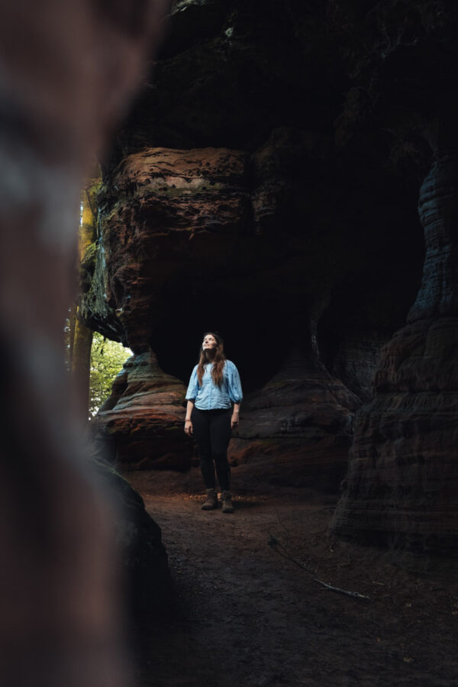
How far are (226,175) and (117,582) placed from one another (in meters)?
8.36

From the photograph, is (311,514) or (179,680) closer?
(179,680)

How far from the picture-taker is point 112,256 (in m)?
10.6

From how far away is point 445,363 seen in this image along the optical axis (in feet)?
16.1

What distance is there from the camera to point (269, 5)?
7.79 meters

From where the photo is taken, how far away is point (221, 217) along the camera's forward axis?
9.52m

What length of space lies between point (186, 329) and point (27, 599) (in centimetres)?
1115

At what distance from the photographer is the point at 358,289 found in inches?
452

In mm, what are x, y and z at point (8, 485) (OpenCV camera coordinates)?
(-360, 231, 823)

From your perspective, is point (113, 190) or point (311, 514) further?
point (113, 190)

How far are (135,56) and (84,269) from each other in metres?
12.6

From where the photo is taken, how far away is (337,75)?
812 centimetres

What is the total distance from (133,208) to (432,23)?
6.00 m

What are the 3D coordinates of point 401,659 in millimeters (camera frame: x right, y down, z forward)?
(965, 1774, 2832)

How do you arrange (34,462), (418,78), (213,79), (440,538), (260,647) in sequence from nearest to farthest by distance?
(34,462) < (260,647) < (440,538) < (418,78) < (213,79)

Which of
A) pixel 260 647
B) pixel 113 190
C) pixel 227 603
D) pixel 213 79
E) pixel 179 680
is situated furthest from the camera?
pixel 113 190

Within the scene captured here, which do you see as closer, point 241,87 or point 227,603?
point 227,603

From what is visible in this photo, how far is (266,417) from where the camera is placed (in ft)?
32.4

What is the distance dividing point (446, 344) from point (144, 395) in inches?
258

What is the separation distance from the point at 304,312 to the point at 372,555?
7092 mm

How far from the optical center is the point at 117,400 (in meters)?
11.4

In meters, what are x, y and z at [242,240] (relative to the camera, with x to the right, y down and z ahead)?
(0.26, -2.01, 9.90)

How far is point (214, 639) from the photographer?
2.88 m
